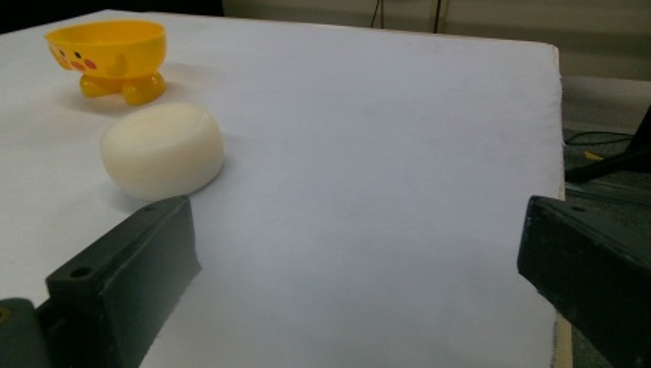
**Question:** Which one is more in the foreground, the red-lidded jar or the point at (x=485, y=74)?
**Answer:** not in the image

